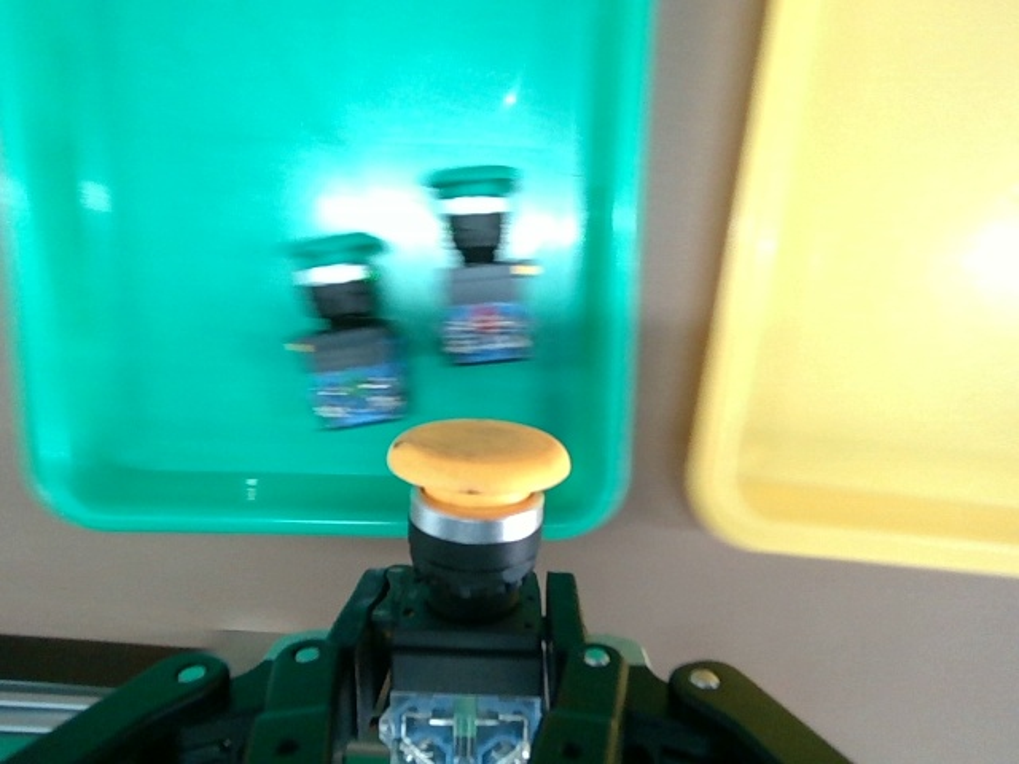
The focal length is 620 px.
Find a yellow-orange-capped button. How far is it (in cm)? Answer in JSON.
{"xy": [480, 465], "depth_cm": 13.1}
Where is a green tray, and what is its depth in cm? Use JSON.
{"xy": [182, 139], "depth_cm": 25.9}
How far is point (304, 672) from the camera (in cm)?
11.2
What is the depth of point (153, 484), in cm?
27.7
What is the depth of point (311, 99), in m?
0.258
